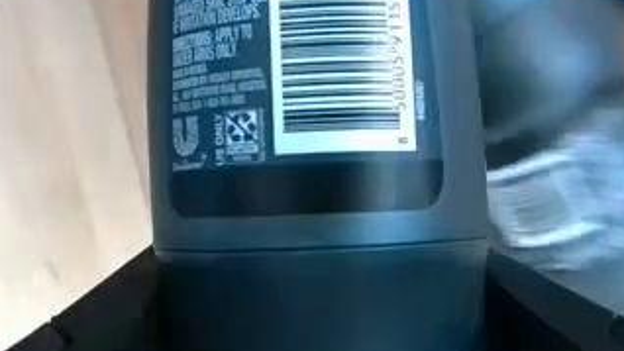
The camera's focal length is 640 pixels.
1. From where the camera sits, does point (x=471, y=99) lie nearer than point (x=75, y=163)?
Yes
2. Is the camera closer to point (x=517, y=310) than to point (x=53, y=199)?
Yes
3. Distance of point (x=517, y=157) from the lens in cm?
12.3 centimeters
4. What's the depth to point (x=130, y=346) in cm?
7.1 centimeters
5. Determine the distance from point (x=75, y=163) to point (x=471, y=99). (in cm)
12.9 centimeters
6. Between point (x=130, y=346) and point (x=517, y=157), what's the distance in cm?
8.1 centimeters
